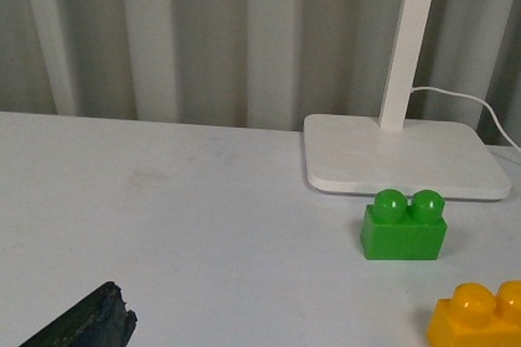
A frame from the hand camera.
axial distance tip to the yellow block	15.9 centimetres
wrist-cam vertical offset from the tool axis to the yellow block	down by 16.0 centimetres
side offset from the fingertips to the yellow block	right by 12.0 centimetres
